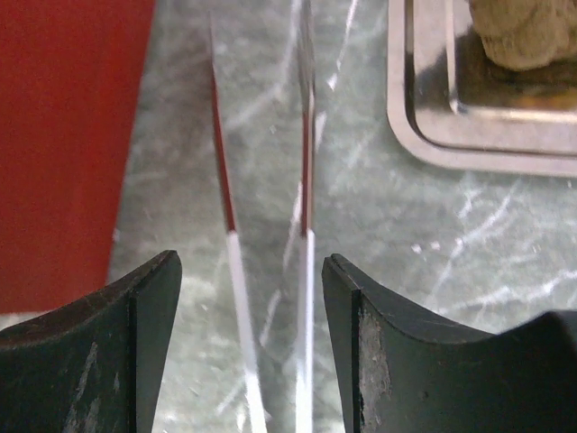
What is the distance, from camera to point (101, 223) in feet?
0.691

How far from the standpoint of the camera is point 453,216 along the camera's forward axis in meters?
0.228

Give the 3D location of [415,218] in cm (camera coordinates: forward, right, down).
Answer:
(22.8, 7.2, 0.1)

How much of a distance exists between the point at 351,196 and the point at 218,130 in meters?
0.092

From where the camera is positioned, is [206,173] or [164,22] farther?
[164,22]

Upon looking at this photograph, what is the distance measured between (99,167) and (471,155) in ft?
0.682

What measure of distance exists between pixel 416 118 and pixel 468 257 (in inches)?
3.47

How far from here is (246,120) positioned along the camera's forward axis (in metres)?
0.246

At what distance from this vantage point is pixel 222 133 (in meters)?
0.244

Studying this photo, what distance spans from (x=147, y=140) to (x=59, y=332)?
0.622 ft

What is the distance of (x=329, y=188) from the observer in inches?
9.17

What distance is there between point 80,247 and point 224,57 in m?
0.154

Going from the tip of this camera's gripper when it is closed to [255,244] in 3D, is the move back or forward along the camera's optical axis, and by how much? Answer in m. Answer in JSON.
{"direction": "forward", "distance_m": 0.075}

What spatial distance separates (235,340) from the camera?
0.685ft

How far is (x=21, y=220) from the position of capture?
0.148 metres

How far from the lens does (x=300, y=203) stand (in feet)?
0.757

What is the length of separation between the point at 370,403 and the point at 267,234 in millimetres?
148

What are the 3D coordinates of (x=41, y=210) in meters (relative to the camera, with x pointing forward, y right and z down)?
(0.159, -0.105, -0.003)

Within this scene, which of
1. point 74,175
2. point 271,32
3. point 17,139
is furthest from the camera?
point 271,32

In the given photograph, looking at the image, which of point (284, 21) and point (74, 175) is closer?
point (74, 175)

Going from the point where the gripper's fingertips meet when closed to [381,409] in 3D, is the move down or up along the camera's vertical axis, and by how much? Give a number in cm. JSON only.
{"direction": "down", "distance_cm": 1.9}

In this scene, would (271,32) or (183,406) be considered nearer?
(183,406)

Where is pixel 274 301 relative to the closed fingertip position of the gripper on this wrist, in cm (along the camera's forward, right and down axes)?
(6.6, 0.7, 2.9)

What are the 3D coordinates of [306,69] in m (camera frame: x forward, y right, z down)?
(0.257, 0.011, -0.097)

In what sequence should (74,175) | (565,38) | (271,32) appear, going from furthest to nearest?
(271,32)
(565,38)
(74,175)

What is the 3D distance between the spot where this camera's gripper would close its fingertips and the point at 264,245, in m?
0.075

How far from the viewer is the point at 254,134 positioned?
0.243 metres
